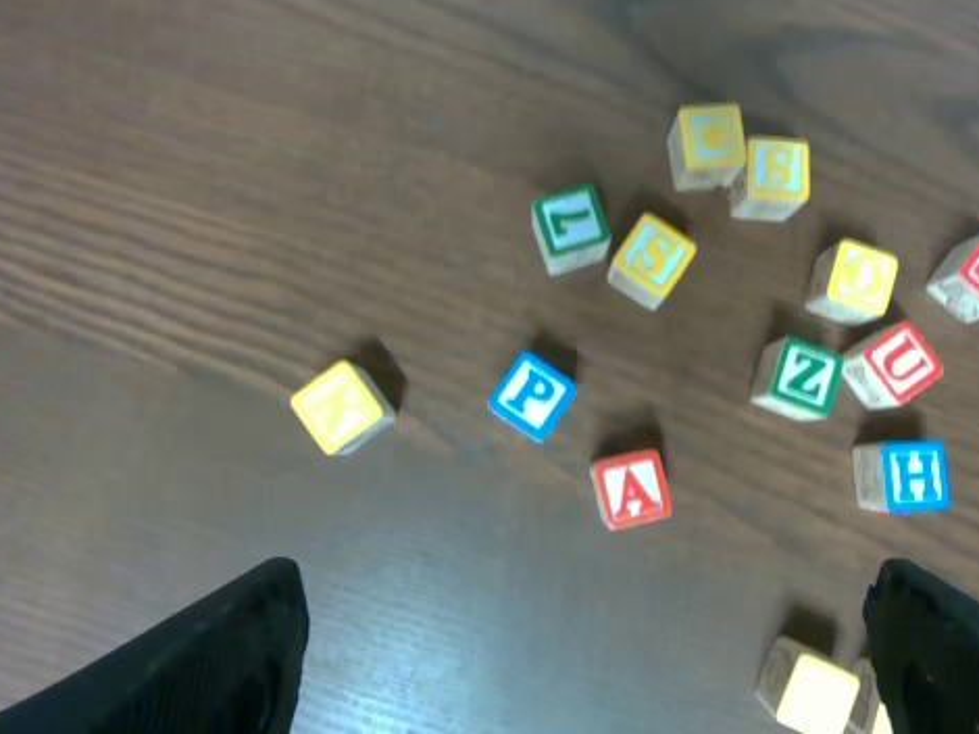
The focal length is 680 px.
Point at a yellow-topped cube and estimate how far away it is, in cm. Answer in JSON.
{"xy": [857, 267], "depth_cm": 32.0}
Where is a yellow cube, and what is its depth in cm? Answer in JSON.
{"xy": [342, 409], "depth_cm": 29.6}
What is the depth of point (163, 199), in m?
0.334
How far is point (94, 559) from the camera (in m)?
0.309
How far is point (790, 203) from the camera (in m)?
0.326
